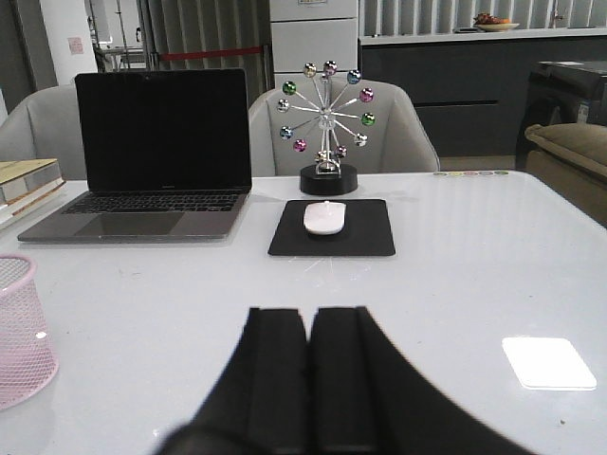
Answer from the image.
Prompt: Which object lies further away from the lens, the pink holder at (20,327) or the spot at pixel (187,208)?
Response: the spot at pixel (187,208)

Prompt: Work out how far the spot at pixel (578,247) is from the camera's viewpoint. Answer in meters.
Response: 0.575 m

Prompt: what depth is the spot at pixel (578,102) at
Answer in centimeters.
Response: 164.3 cm

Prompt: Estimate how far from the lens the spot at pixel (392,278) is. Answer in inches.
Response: 20.8 in

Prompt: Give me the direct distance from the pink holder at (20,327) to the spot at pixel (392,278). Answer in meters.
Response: 0.360 m

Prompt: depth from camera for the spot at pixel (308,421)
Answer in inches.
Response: 3.1 in

